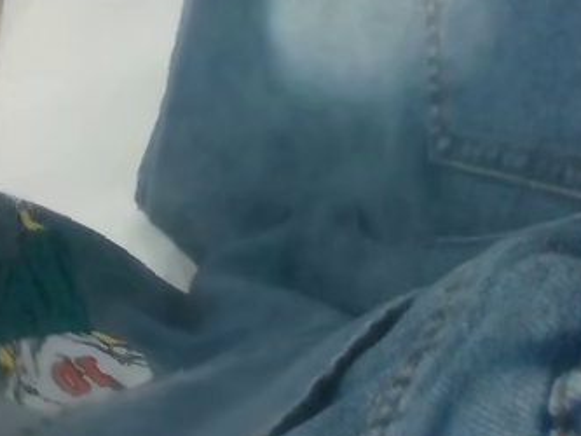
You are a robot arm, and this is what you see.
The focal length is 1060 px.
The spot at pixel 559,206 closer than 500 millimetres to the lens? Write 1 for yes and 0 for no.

1

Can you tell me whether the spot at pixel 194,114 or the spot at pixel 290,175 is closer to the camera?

the spot at pixel 290,175

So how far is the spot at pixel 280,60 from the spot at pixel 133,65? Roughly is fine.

228 millimetres

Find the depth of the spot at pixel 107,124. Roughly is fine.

694 millimetres

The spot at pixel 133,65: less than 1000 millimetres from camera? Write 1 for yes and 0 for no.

1

